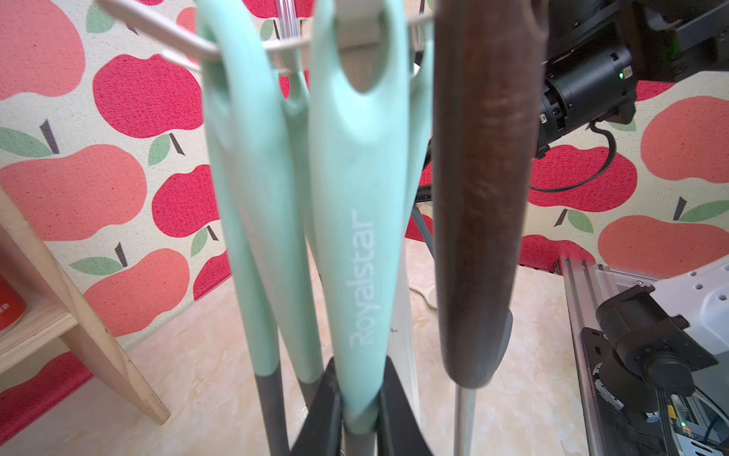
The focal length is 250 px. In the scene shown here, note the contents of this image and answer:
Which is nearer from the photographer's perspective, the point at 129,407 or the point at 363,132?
the point at 363,132

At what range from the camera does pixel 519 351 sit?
42.3 cm

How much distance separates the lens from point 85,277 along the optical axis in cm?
43.0

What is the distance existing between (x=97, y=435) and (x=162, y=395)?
78mm

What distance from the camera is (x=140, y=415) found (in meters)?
0.38

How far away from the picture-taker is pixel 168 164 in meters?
0.51

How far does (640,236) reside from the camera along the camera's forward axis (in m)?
0.52

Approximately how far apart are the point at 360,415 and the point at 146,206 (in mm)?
594

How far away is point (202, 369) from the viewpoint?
434mm

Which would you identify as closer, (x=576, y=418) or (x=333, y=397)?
(x=333, y=397)

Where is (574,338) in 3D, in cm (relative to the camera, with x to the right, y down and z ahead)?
(36.7, 18.4, 43.4)

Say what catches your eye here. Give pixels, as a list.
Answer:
- dark wooden handle (481, 198)

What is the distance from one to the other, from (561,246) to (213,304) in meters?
0.81

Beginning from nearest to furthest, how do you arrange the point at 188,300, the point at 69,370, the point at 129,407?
the point at 129,407 < the point at 69,370 < the point at 188,300

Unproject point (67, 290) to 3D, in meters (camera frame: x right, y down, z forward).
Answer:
(-0.296, 0.064, 0.258)

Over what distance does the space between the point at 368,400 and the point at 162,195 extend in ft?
1.97

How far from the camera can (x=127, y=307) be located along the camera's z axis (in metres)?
0.48

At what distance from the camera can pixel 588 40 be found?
0.571 feet
